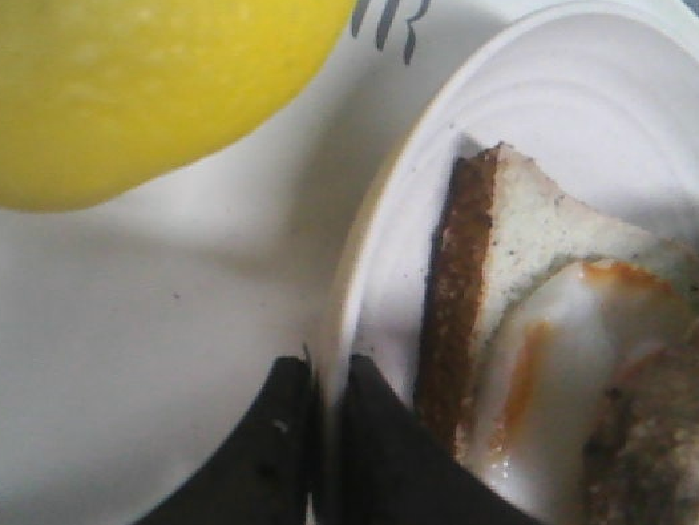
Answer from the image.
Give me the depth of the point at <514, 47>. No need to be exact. 16 centimetres.
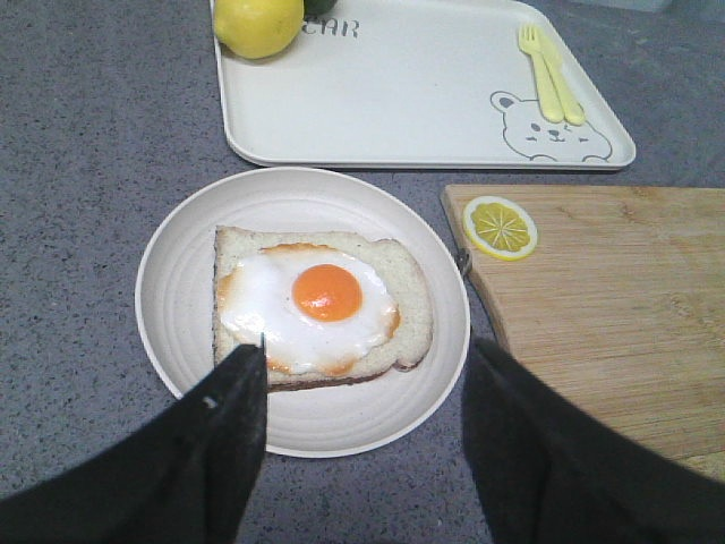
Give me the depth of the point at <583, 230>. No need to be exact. 44 centimetres.
